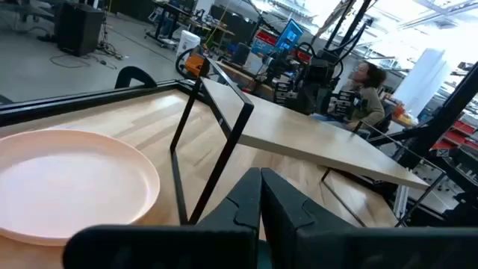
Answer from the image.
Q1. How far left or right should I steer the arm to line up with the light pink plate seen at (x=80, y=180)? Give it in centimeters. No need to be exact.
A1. Left: 21 centimetres

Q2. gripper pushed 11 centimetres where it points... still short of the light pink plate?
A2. Yes

